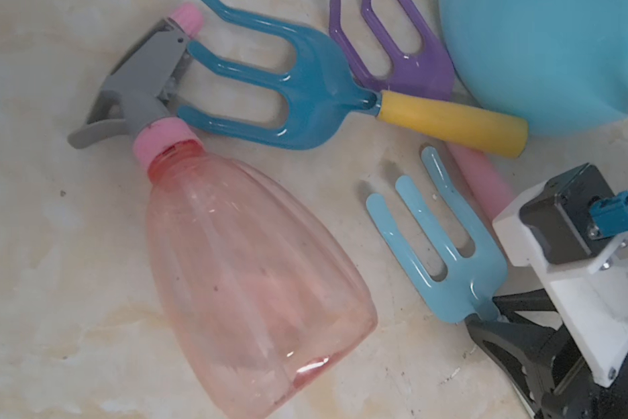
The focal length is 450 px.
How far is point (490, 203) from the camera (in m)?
0.31
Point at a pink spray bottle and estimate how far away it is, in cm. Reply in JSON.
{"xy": [263, 291], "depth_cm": 18.3}
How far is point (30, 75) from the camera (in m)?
0.22
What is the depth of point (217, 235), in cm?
18.5
